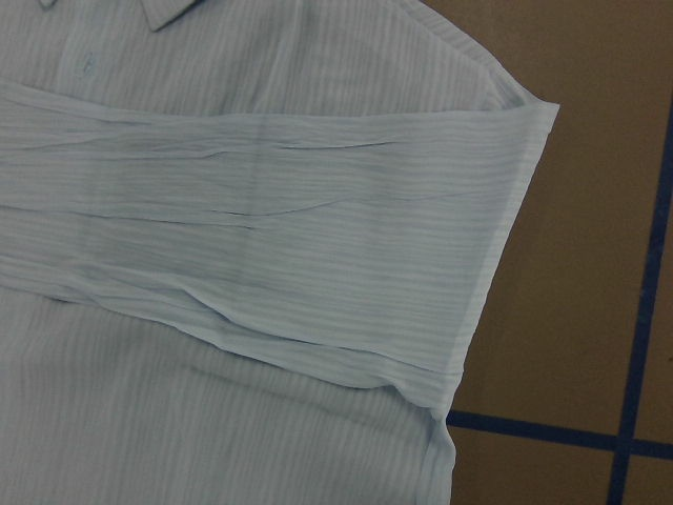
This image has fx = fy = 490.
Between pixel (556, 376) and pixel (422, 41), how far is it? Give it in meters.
Close to 0.223 m.
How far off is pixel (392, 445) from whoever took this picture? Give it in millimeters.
Pixel (392, 445) sits about 290 mm away.
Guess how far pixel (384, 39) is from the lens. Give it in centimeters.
I'd say 29.9 cm.
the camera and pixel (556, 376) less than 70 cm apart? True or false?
True.
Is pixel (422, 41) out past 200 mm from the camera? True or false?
True.
